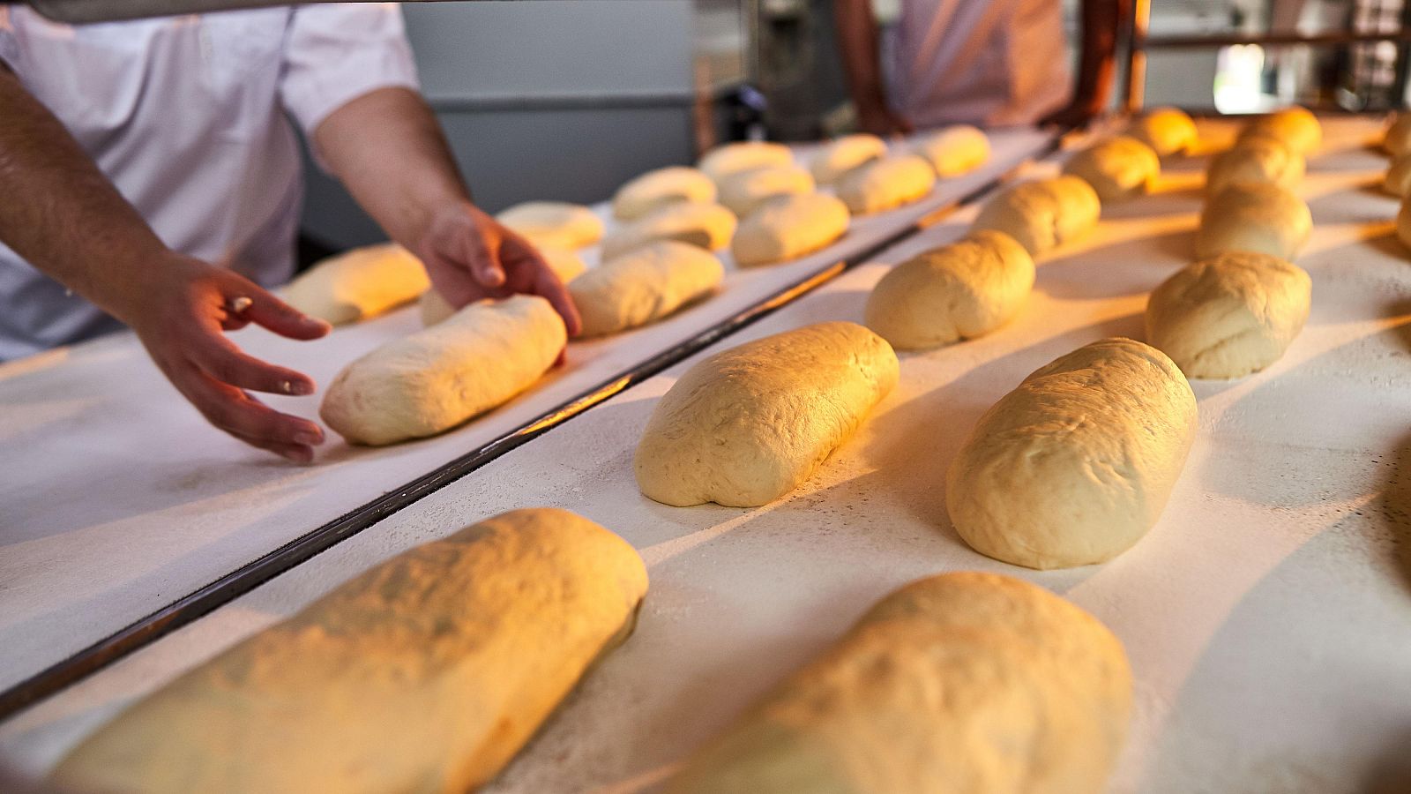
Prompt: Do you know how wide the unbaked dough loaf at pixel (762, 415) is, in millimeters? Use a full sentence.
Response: To grasp the unbaked dough loaf at pixel (762, 415), the gripper must open about 108 millimeters.

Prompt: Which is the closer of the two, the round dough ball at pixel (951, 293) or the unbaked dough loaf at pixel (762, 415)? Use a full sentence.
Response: Of the two, the round dough ball at pixel (951, 293) and the unbaked dough loaf at pixel (762, 415), the one nearest the camera is the unbaked dough loaf.

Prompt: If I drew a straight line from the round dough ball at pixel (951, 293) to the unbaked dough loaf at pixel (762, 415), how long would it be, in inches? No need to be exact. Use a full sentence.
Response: The Euclidean distance from the round dough ball at pixel (951, 293) to the unbaked dough loaf at pixel (762, 415) measures 12 inches.

